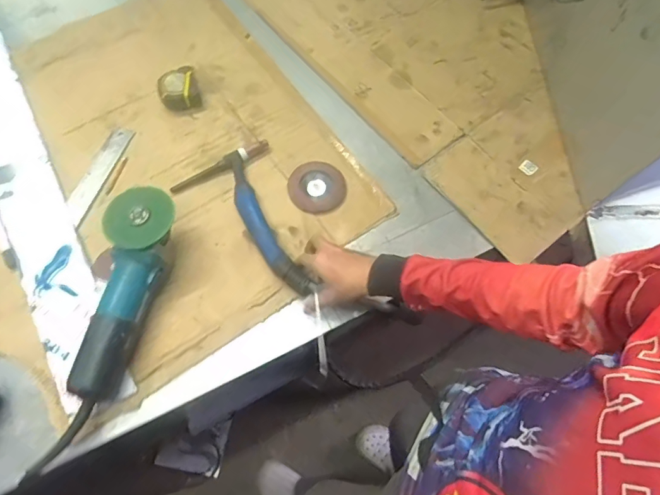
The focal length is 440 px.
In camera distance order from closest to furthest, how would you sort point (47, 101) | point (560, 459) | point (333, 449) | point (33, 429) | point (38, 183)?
point (560, 459), point (33, 429), point (38, 183), point (47, 101), point (333, 449)

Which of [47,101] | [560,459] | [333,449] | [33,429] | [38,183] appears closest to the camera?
[560,459]

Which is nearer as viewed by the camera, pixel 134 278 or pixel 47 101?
pixel 134 278

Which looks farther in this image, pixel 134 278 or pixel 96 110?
pixel 96 110

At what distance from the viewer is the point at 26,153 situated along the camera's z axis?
74.0 cm

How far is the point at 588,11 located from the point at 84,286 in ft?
2.901

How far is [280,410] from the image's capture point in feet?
4.362

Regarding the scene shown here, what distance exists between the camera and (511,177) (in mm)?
741

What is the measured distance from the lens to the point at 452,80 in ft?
2.742

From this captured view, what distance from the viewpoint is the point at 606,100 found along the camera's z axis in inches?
31.78

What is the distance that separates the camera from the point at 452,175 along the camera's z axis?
74.3 cm

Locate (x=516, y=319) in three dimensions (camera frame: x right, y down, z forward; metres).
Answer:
(0.194, 0.075, 0.455)

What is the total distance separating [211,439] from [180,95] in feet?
3.270

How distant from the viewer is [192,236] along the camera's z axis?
2.289 ft

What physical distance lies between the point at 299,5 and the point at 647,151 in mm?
764

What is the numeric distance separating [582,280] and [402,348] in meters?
1.020

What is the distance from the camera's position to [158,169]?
0.743 metres

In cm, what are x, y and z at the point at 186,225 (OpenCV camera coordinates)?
(-23.1, -3.6, 70.1)

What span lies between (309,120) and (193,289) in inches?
14.20

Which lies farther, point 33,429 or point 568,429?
point 33,429

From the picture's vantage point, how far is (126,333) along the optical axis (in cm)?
57.9

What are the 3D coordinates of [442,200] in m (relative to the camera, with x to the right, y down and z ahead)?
(0.187, -0.078, 0.726)

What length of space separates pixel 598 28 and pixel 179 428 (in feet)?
4.469
